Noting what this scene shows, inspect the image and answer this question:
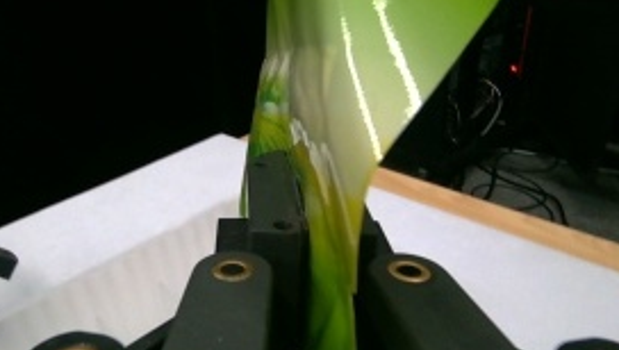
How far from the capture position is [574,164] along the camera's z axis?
5.256 ft

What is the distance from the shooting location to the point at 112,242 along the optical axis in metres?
0.49

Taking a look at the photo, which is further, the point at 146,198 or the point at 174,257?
the point at 146,198

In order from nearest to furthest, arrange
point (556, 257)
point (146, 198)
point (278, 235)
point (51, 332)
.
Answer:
point (278, 235) → point (51, 332) → point (556, 257) → point (146, 198)

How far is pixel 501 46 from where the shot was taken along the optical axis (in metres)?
1.92

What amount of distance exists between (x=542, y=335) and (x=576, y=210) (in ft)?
4.92

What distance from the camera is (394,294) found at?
6.9 centimetres

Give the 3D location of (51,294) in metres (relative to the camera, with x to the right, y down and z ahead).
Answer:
(-0.159, 0.074, 0.287)

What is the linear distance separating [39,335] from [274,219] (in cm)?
27.2

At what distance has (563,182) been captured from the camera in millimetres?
1843

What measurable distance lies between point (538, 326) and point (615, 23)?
123.7 cm

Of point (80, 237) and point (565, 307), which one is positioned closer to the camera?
point (565, 307)

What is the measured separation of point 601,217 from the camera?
5.435 ft

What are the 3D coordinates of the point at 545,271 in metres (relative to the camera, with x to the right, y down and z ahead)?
(0.189, 0.078, 0.425)

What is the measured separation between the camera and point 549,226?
50.0 centimetres

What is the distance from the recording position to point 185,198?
552mm

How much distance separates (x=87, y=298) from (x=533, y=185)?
5.817ft

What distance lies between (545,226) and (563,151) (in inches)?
52.09

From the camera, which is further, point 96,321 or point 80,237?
point 80,237

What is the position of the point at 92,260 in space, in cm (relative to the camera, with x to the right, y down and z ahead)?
(-21.3, 8.4, 46.2)

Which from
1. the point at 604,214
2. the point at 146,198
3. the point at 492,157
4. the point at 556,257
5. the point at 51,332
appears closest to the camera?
the point at 51,332

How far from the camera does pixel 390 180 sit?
59.1cm

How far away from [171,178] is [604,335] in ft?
1.48
